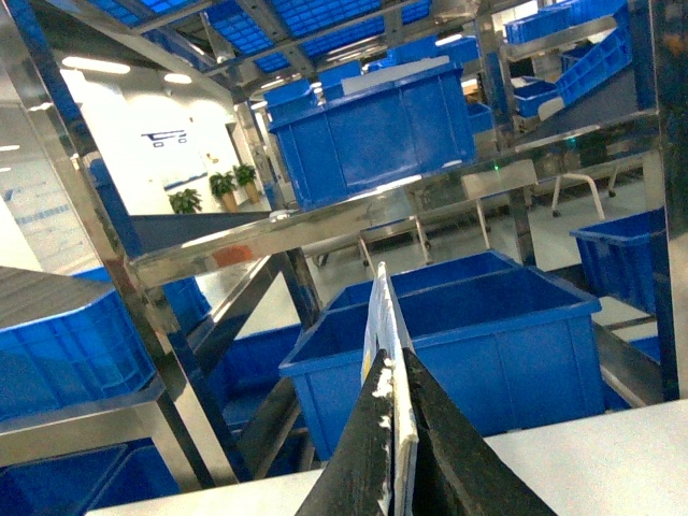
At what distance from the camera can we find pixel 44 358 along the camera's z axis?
2.230 ft

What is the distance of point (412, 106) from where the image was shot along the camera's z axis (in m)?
0.739

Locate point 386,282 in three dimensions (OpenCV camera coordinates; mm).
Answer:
(10, 5, 136)

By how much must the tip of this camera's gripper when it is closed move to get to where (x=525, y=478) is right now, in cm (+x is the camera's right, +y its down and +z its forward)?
(18.7, 22.1, 39.4)

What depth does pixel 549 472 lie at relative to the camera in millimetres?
492

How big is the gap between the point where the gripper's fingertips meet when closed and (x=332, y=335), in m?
0.887

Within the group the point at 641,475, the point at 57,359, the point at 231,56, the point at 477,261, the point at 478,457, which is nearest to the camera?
the point at 478,457

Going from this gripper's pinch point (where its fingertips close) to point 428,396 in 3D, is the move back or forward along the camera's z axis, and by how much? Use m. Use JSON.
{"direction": "back", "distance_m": 0.020}

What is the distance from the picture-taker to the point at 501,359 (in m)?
0.615

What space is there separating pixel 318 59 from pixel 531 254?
2.537 ft

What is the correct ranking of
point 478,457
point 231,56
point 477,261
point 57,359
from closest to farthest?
point 478,457 < point 57,359 < point 231,56 < point 477,261

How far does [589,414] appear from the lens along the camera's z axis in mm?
614

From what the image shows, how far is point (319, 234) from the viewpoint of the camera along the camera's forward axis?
51.2cm

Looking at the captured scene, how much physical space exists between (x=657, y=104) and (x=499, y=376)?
385 millimetres

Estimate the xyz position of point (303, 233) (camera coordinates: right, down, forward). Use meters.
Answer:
(-0.060, -0.039, 0.514)

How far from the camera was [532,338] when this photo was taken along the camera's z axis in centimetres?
60.4

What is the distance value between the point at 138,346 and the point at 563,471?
64.8cm

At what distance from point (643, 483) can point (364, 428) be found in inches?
20.55

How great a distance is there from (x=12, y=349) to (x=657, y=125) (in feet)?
3.008

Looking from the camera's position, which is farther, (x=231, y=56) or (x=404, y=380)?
(x=231, y=56)

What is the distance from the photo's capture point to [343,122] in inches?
29.99

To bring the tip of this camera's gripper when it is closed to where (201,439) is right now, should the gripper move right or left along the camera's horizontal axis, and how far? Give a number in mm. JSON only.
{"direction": "left", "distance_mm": 231}

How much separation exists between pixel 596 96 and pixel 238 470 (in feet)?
2.467

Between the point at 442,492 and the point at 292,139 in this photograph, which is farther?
the point at 292,139

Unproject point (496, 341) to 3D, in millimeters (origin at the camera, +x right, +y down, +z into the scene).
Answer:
(199, 105, 611)

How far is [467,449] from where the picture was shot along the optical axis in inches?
2.70

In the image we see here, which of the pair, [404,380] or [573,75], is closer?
[404,380]
